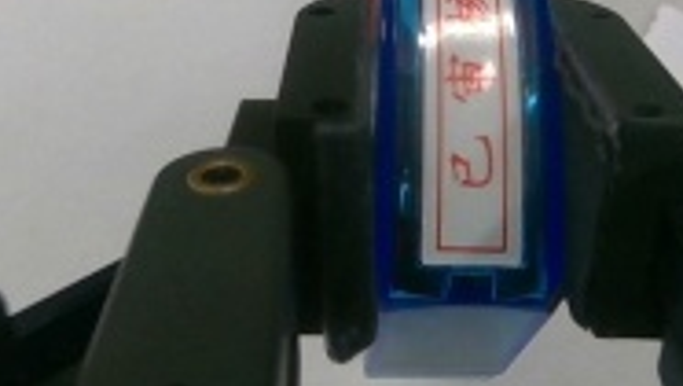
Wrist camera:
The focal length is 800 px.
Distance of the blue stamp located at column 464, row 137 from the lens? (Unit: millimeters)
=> 98 millimeters
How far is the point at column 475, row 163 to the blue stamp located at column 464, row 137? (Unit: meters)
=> 0.003 meters
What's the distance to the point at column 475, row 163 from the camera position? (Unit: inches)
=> 3.8 inches
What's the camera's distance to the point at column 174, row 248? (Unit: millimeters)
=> 71 millimeters
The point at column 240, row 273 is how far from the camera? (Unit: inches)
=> 2.7 inches
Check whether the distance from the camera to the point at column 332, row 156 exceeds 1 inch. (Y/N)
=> Y
